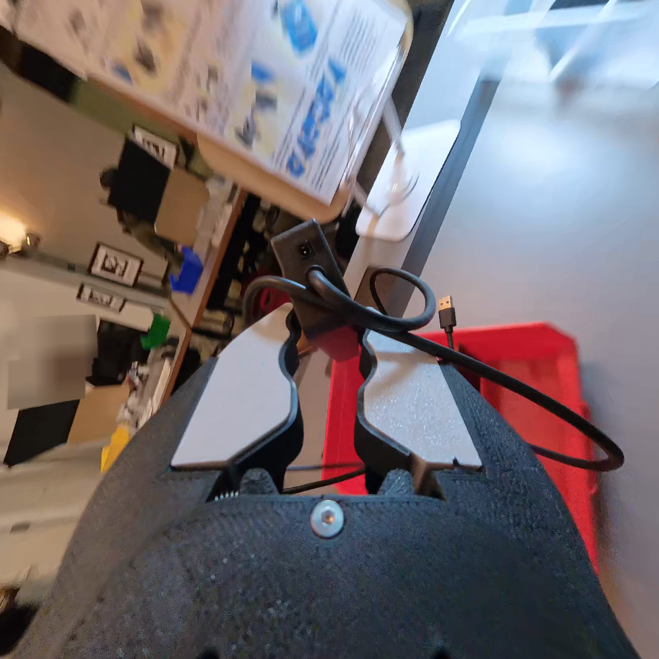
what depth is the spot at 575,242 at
around 0.34 m
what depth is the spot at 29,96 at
around 4.11 m
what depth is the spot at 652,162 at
around 0.30 m
